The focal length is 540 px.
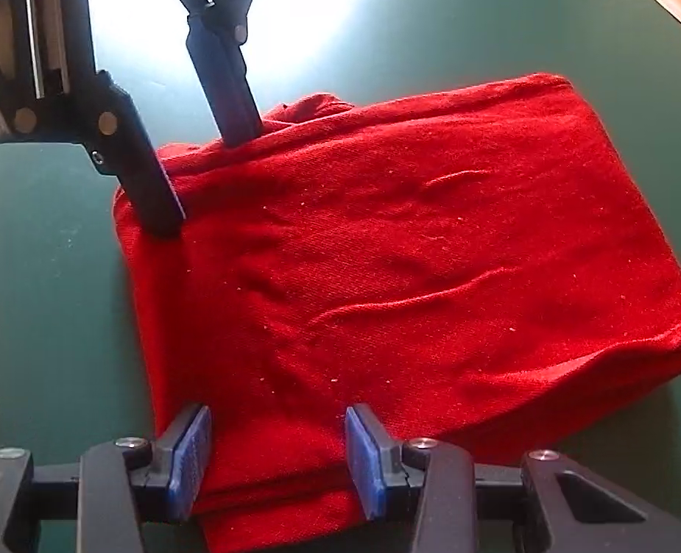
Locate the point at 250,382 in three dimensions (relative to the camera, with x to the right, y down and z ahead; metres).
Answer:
(-0.025, 0.030, 0.150)

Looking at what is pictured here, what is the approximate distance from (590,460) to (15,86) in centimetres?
22.1

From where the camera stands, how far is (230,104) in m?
0.196

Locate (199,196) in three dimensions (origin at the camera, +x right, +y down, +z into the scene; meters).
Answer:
(-0.050, -0.029, 0.189)

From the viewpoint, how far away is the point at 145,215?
6.76 inches

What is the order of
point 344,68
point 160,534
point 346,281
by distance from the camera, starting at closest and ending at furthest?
point 160,534 < point 346,281 < point 344,68

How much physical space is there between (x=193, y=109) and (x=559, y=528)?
0.752 ft

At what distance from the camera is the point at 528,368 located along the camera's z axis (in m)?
0.168

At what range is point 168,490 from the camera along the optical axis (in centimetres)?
9.2

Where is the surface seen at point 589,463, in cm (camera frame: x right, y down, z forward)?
(9.3, 6.7, 17.8)

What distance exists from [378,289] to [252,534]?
0.282 ft

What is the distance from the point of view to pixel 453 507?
3.00 inches

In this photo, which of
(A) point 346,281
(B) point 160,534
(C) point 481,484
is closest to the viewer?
(C) point 481,484

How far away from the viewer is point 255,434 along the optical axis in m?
0.143

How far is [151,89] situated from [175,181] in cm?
8.6

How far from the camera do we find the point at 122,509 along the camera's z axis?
0.069 m

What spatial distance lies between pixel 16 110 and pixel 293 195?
0.099 metres

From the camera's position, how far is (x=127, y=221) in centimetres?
18.1

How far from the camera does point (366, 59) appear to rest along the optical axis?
273mm

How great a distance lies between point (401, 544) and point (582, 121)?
17.9 cm

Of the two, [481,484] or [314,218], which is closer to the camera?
[481,484]

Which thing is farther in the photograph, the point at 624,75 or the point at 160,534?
the point at 624,75
